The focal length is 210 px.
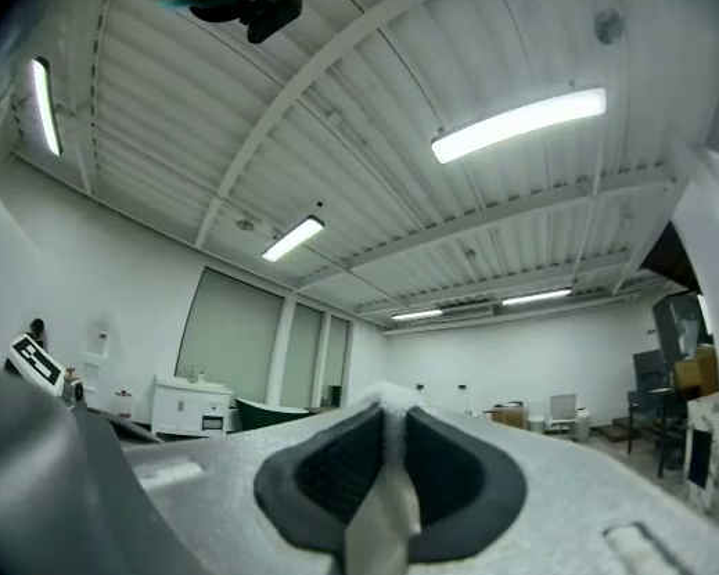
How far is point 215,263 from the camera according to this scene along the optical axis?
126.17 inches

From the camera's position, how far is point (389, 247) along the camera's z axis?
266.7cm

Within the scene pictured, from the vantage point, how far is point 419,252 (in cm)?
283.7

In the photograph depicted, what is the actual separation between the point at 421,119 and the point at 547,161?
1150mm

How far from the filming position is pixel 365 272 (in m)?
3.54

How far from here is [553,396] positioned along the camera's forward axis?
2.22 metres

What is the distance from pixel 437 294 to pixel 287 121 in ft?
11.39

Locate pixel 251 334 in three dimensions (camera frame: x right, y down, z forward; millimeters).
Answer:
(-1908, 796, 3511)

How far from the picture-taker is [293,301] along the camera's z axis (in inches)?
163.04

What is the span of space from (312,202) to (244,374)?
2.95 meters

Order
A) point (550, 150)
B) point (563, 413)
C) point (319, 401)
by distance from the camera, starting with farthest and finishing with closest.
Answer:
point (319, 401), point (563, 413), point (550, 150)

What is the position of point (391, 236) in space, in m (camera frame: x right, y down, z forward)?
(0.389, -0.647, 2.583)

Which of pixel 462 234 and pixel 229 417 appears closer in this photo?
pixel 462 234

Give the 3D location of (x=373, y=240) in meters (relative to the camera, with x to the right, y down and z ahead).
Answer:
(0.173, -0.615, 2.711)

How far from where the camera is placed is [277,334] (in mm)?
3797

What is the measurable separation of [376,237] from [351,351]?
317.7cm

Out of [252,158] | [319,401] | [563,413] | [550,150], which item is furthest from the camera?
[319,401]

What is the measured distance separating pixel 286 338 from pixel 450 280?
319.1 centimetres

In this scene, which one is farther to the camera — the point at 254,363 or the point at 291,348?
the point at 291,348

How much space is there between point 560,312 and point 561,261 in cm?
167.8

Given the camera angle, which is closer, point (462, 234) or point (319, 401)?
point (462, 234)

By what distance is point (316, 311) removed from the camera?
15.330 feet

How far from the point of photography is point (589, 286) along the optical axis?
8.641 ft
